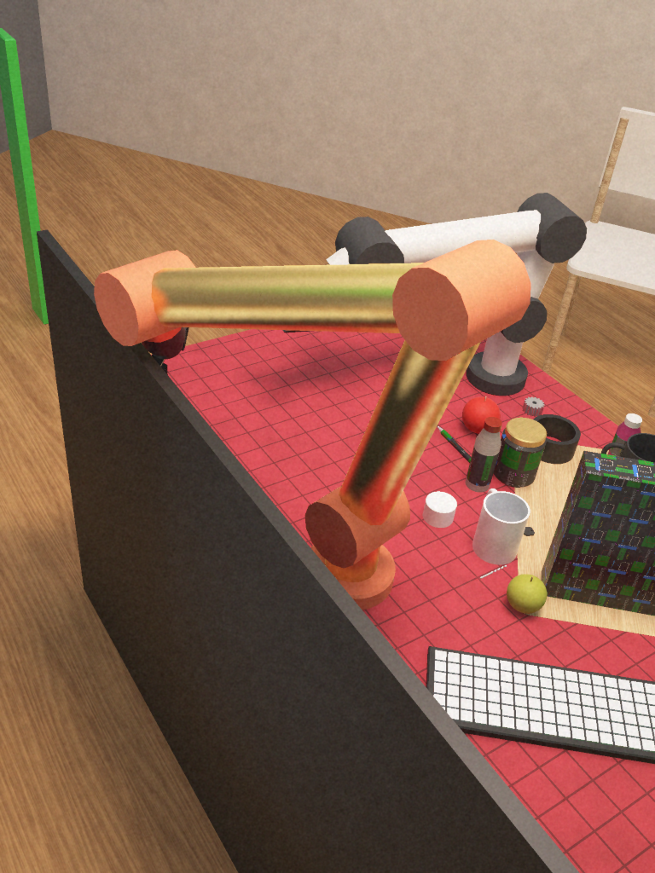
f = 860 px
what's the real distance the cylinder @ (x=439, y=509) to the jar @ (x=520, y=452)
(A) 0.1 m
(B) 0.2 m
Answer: B
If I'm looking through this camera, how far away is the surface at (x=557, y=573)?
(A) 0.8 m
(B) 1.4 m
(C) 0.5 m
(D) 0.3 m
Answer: B
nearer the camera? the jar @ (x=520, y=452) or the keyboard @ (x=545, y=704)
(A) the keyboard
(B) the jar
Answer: A
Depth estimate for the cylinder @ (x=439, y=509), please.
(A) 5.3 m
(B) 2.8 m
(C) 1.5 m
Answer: C
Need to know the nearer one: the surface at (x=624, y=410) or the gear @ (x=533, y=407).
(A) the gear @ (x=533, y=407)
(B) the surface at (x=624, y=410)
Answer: A
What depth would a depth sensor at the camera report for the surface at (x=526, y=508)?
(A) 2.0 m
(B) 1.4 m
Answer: B
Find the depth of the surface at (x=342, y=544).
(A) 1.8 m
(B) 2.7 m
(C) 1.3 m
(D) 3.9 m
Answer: C
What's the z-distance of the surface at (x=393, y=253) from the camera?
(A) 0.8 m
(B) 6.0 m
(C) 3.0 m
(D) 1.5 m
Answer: D
